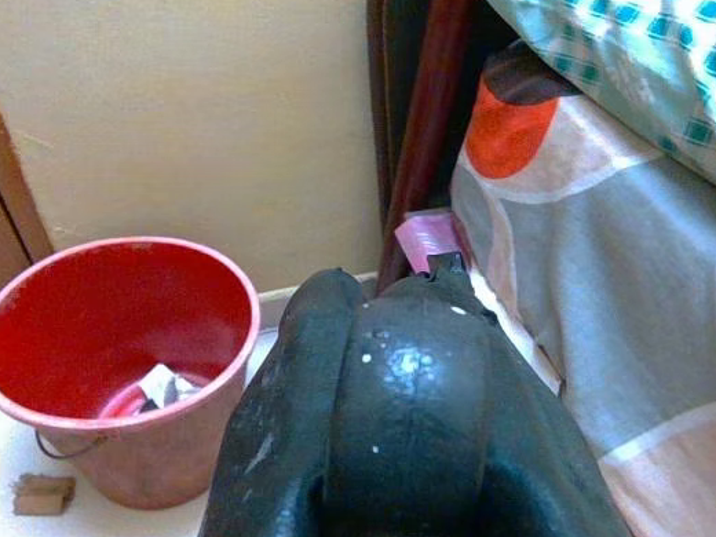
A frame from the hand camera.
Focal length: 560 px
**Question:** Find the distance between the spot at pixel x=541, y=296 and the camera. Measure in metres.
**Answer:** 0.505 metres.

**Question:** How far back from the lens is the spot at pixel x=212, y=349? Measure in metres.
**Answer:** 0.780 metres.

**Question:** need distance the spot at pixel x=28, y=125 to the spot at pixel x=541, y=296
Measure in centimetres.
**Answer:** 56.9 centimetres.

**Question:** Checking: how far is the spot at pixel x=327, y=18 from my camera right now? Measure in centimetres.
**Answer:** 63.0 centimetres.

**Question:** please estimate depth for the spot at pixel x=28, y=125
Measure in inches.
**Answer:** 23.8 inches.

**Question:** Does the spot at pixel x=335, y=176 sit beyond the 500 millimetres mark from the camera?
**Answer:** Yes.

